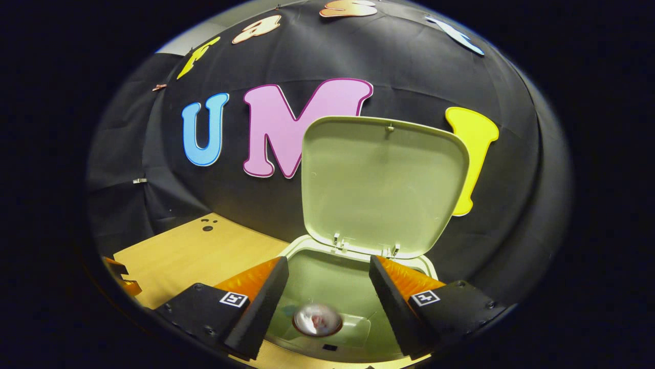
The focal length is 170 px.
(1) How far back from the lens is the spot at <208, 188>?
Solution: 60.3 cm.
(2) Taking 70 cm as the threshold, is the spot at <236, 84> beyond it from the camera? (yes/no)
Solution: No.
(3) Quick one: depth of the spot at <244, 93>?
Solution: 35.3 cm.
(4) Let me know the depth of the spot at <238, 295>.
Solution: 6.3 cm.
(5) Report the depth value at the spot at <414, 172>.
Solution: 15.5 cm.
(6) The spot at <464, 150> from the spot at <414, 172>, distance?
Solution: 6.7 cm.
